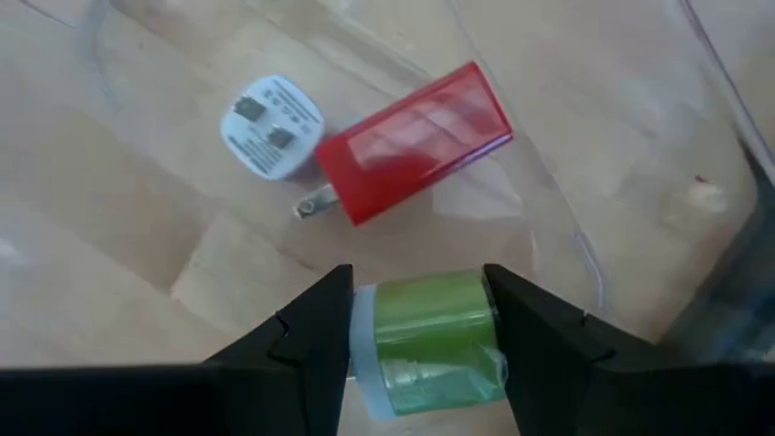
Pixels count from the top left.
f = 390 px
the red block width estimate (cm) = 2.6
the red block longest visible dimension (cm) = 5.5
the red block range from camera (cm) = 11.7
